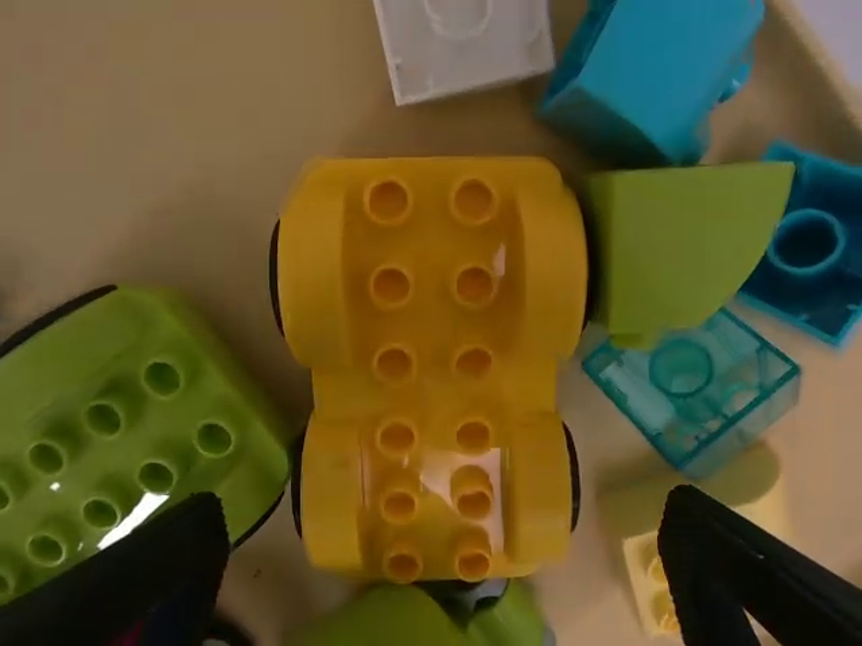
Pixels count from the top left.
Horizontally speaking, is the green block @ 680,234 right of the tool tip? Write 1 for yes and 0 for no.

1

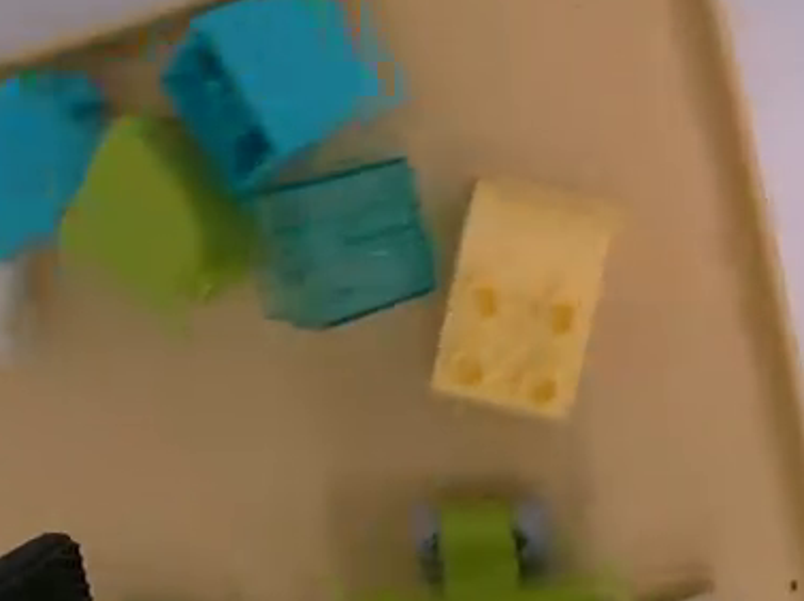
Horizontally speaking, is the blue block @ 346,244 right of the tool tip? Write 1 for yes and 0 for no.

0

